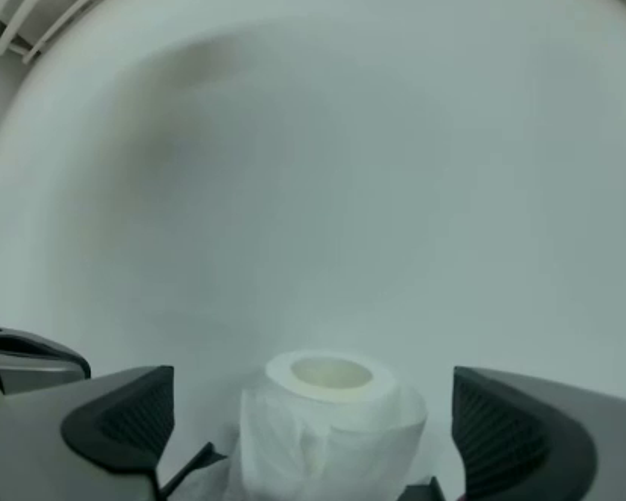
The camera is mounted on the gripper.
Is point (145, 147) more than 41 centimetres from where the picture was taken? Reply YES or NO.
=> NO
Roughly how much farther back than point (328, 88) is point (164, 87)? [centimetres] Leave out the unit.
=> 3
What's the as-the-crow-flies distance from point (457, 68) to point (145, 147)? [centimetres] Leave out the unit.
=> 32
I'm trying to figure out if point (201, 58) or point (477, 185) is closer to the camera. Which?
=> point (477, 185)
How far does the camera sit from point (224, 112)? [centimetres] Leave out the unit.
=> 19
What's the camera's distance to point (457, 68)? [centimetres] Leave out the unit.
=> 16
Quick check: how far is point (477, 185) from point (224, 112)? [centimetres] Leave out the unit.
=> 23
